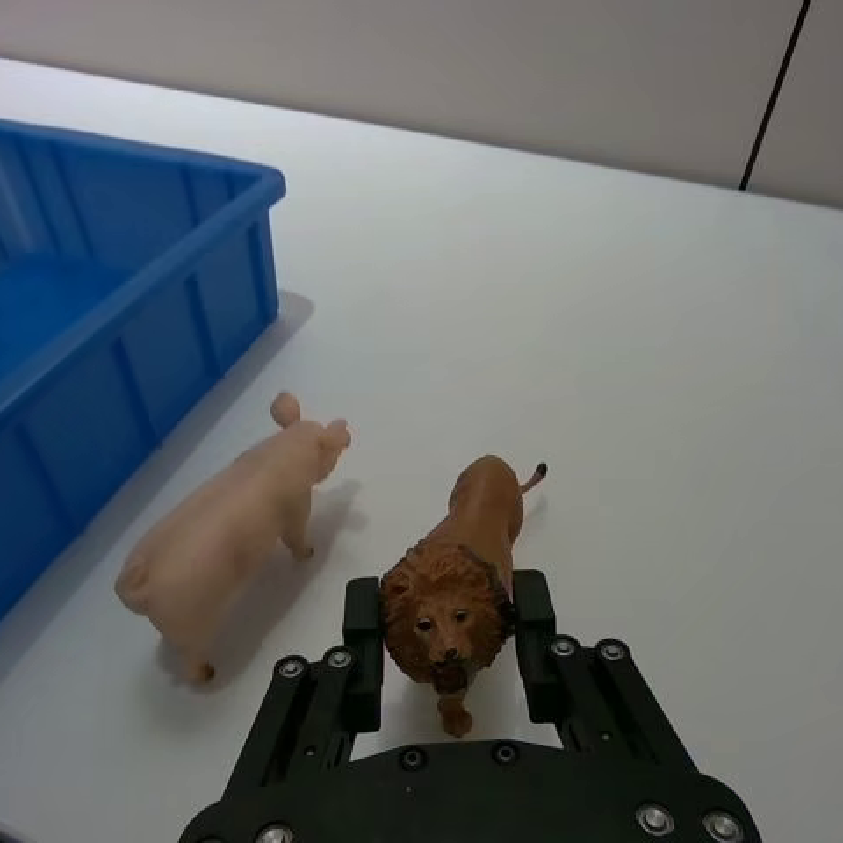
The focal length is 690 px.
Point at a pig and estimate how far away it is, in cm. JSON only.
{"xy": [181, 578], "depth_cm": 18.8}
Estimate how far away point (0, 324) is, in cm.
33.4
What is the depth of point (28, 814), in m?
0.18
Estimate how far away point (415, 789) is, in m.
0.10
